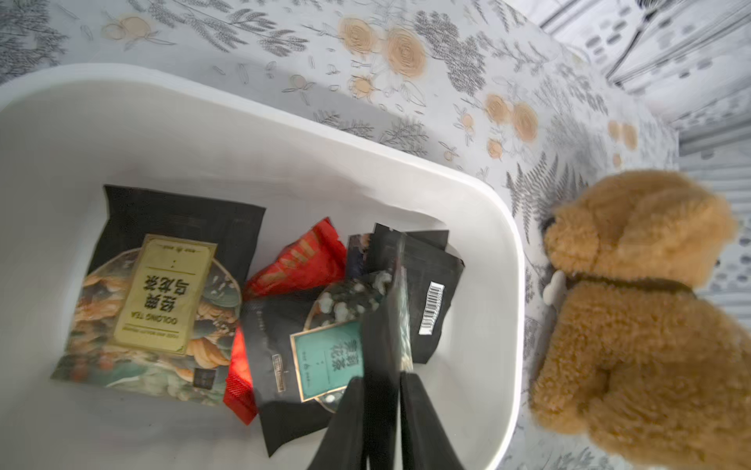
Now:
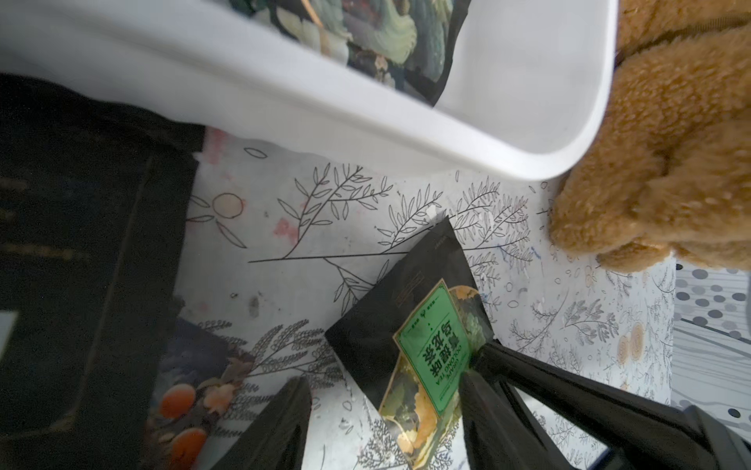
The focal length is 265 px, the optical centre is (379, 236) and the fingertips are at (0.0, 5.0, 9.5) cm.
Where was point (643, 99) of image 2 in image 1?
[589, 327]
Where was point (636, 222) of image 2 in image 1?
[584, 425]
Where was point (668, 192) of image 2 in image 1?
[597, 420]
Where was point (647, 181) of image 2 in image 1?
[590, 398]
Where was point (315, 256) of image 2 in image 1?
out of view
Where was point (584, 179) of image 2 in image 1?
[550, 380]
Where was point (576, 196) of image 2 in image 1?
[544, 390]
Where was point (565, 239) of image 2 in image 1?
[540, 420]
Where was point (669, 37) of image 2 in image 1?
[606, 281]
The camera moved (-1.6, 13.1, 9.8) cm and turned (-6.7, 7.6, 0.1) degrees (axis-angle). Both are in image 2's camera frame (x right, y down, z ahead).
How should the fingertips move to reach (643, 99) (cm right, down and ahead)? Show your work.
Same point in image 1: (589, 327)
Lens distortion: small, but non-square pixels can throw off triangulation
Depth ≈ 17.1 cm
Right of the camera ≈ 17.1 cm
Down from the camera ≈ -8.4 cm
Offset = (right, down, depth) - fingertips = (17.1, -8.4, 17.1) - (0.0, 5.0, 9.5) = (17.1, -13.4, 7.6) cm
If I closed now, would that point be between the fingertips? no
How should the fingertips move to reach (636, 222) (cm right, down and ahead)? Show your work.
Same point in image 1: (584, 425)
Lens distortion: small, but non-square pixels can throw off triangulation
Depth ≈ 15.9 cm
Right of the camera = (x - centre x) * depth / focal length = (636 - 379) * 15.9 / 265 = 15.4 cm
Down from the camera = (y - centre y) * depth / focal length = (222 - 236) * 15.9 / 265 = -0.8 cm
Offset = (right, down, depth) - fingertips = (15.4, -0.8, 15.9) - (0.0, 5.0, 9.5) = (15.4, -5.8, 6.4) cm
If I closed now, would that point be between the fingertips? no
